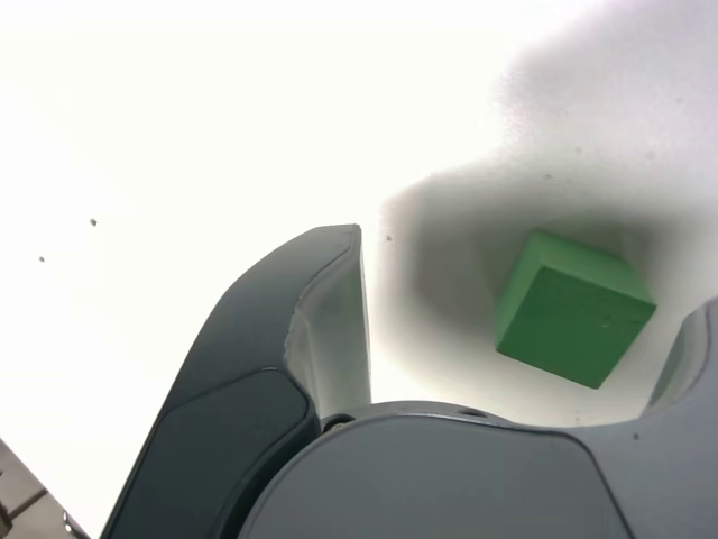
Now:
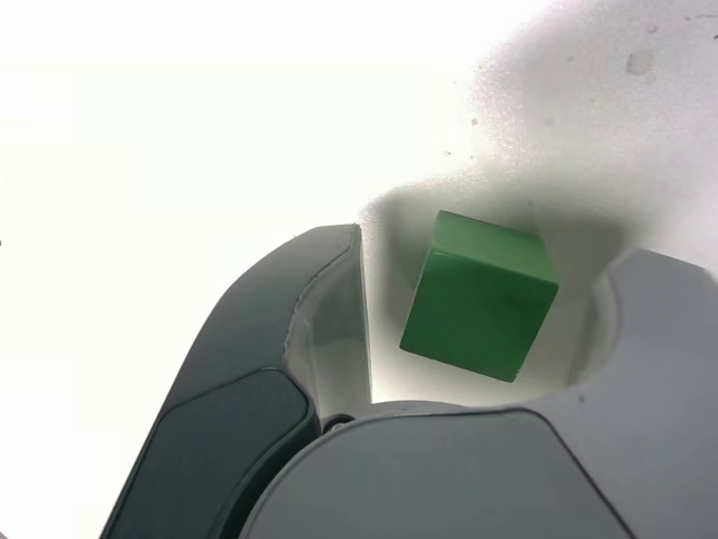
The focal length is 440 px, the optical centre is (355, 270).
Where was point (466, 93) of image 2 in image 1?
[574, 123]
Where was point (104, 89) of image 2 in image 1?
[223, 89]
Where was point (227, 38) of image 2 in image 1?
[351, 53]
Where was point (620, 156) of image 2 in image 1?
[713, 191]
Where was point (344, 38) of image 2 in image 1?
[466, 63]
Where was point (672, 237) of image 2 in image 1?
out of view
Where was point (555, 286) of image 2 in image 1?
[653, 307]
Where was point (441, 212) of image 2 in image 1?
[532, 230]
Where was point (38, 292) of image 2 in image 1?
[124, 270]
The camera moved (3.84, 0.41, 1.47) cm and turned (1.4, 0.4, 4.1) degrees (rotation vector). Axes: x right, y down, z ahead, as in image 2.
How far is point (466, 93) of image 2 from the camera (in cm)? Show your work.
In image 1: (574, 123)
Lens distortion: small
With the camera's turn undone = (574, 123) rotated by (-1.4, -0.4, -4.1) degrees = (558, 120)
Parallax in x = 558 - 466 = 92 px
Pixels from centre = 558 - 355 = 203 px
Depth = (focal length · move right - pixels from centre · move ahead) / parallax = (440 · 3.84 - 203 · 1.47) / 92 = (1689.6 - 298.41) / 92 = 1391.19 / 92 = 15.1 cm
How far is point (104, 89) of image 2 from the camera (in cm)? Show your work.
In image 1: (223, 89)
Lens distortion: small
With the camera's turn undone = (223, 89) rotated by (-1.4, -0.4, -4.1) degrees = (209, 111)
Parallax in x = 209 - 104 = 105 px
Pixels from centre = 209 - 355 = -146 px
Depth = (focal length · move right - pixels from centre · move ahead) / parallax = (440 · 3.84 - (-146) · 1.47) / 105 = (1689.6 - (-214.62)) / 105 = 1904.22 / 105 = 18.1 cm
